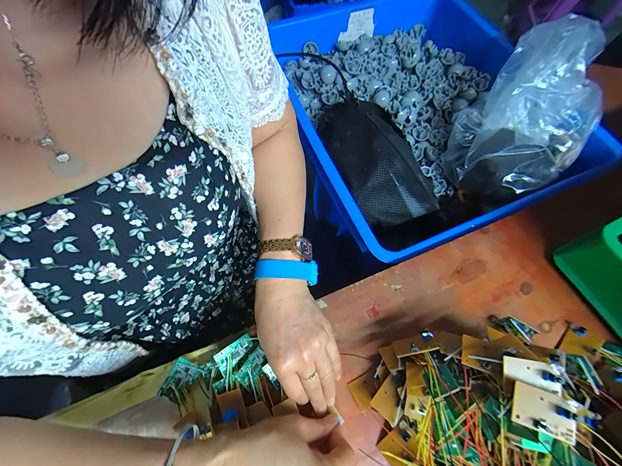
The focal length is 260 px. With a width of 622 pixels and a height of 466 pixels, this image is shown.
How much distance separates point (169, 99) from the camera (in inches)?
7.27

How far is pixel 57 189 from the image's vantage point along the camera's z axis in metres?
0.16

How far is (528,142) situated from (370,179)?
29.5 centimetres

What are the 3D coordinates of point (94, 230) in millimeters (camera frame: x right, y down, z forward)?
(-147, -2, 178)

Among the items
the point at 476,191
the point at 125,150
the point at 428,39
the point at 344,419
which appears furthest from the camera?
the point at 428,39

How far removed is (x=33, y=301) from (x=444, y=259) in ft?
1.37

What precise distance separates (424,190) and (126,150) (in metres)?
0.43

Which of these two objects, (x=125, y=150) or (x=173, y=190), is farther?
(x=173, y=190)

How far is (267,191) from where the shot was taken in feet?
1.06

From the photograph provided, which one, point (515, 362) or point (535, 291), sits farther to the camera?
point (535, 291)

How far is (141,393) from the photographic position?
296 millimetres

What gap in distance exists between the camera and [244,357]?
30.0 centimetres

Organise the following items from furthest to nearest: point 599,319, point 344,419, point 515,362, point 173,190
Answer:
point 599,319 > point 344,419 > point 515,362 > point 173,190

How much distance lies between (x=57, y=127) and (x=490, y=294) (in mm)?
465

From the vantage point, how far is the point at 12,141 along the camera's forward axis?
137mm

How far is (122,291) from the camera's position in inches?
7.92

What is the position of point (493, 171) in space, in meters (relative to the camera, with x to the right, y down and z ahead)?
(0.328, -0.110, 0.470)

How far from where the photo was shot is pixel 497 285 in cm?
36.2

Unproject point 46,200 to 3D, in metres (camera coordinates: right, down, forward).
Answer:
(-0.156, -0.019, 0.154)

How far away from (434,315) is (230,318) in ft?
0.97

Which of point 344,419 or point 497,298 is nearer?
point 344,419

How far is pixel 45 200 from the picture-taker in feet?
0.51

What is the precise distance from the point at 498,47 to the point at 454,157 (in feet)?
1.15
